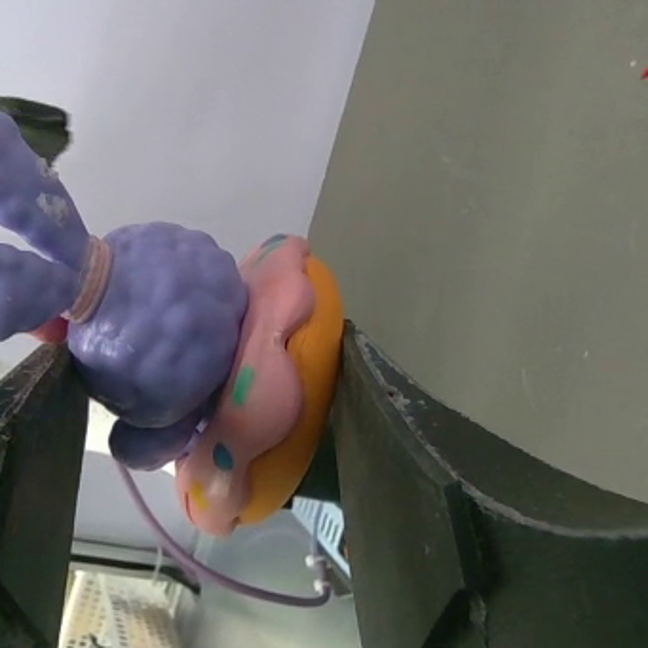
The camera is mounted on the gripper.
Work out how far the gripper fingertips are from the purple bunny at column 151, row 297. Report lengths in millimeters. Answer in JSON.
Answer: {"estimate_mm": 33}
